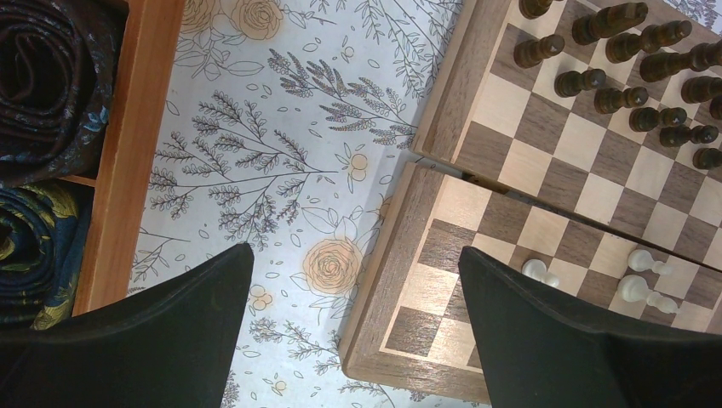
So is the square wooden chessboard at (x=407, y=339) closer to the fingertips, or the white pawn at (x=633, y=288)?
Answer:
The square wooden chessboard.
how far left-right is the floral cloth at (x=304, y=74) relative to the hand
Answer:
Left: 3.3 centimeters.
What distance separates the floral cloth at (x=304, y=74) from the camera?
Answer:
22.1 centimeters.
